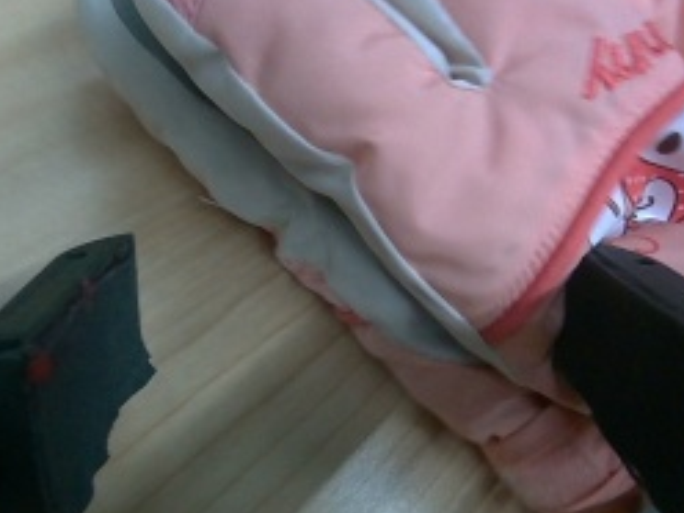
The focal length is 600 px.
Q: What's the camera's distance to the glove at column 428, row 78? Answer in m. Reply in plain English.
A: The range from the camera to the glove at column 428, row 78 is 0.086 m.
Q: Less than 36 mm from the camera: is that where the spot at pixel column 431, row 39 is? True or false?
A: False
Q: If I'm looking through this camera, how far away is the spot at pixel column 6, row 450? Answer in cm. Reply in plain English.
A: The distance between the lens and the spot at pixel column 6, row 450 is 6.7 cm.
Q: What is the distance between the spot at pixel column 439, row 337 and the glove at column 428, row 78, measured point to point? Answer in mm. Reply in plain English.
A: As the crow flies, the spot at pixel column 439, row 337 to the glove at column 428, row 78 is 39 mm.
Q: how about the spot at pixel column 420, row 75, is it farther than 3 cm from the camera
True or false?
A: True
